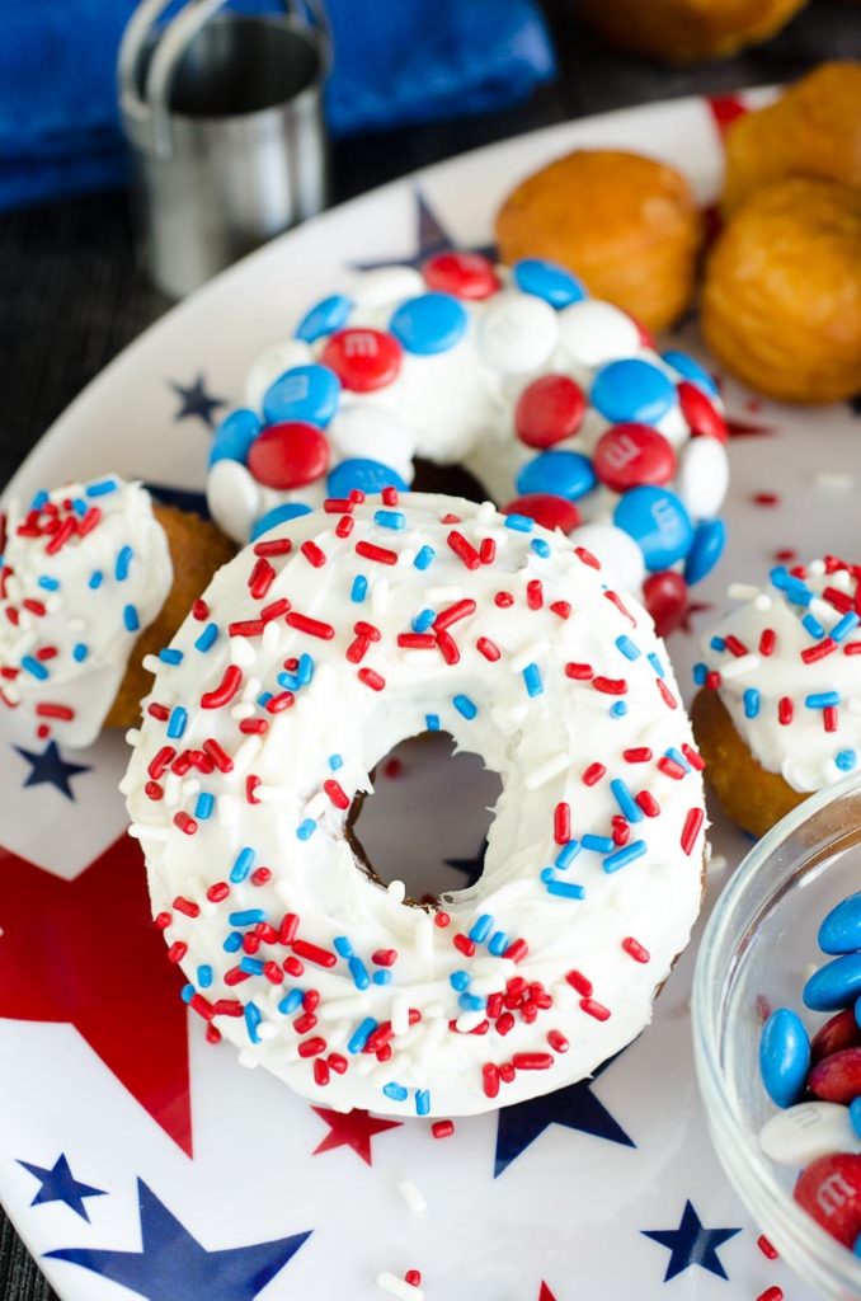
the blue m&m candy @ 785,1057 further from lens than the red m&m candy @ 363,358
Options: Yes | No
No
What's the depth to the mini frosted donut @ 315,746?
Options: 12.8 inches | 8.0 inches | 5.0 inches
12.8 inches
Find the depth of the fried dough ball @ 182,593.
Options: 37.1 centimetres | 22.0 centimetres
37.1 centimetres
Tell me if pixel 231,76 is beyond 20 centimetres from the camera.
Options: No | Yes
Yes
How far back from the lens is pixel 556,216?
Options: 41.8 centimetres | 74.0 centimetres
41.8 centimetres
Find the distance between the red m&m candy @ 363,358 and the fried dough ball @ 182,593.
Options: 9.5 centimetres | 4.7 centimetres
4.7 centimetres
